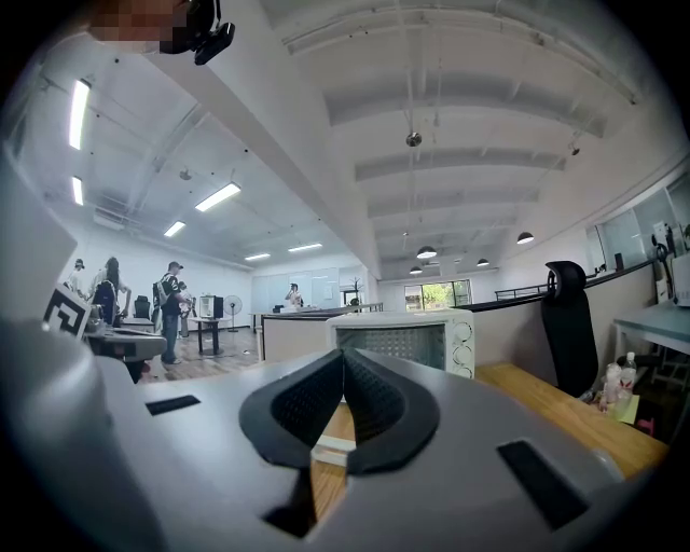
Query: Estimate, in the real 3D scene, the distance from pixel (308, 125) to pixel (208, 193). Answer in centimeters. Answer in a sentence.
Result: Pixel (308, 125) and pixel (208, 193) are 325.4 cm apart.
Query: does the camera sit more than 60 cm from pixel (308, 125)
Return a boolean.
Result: True
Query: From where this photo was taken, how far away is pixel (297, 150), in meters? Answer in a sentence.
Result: The z-distance from the camera to pixel (297, 150) is 1.150 m.
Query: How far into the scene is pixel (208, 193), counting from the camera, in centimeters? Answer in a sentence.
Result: From the viewpoint of this photo, pixel (208, 193) is 292.2 cm away.
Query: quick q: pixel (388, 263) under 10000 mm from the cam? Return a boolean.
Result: True
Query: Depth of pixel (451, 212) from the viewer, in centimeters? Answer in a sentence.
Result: The z-distance from the camera to pixel (451, 212) is 406.2 cm.
